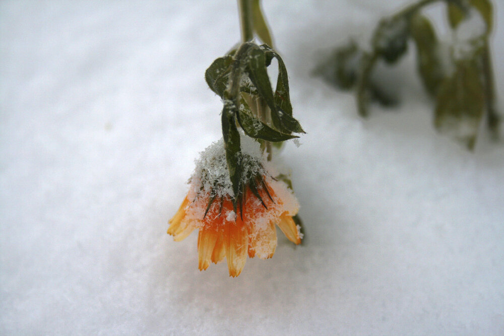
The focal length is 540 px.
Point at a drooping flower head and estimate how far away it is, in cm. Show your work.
Pixel: (234, 211)
Endpoints: (206, 268), (257, 142)
Apparent span = √((257 - 206)² + (268 - 142)²) = 136 px
True span ≈ 4.4 cm
Depth = focal length × true span / apparent span = 540 × 4.4 / 136 = 17.5 cm
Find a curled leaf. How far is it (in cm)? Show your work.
Pixel: (461, 103)
Endpoints: (457, 138), (465, 59)
Apparent span = √((465 - 457)² + (138 - 59)²) = 79 px
True span ≈ 3.5 cm
Depth = focal length × true span / apparent span = 540 × 3.5 / 79 = 23.9 cm
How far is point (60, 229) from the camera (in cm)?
20.0
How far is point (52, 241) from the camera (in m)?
0.197
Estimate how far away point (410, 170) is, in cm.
22.2
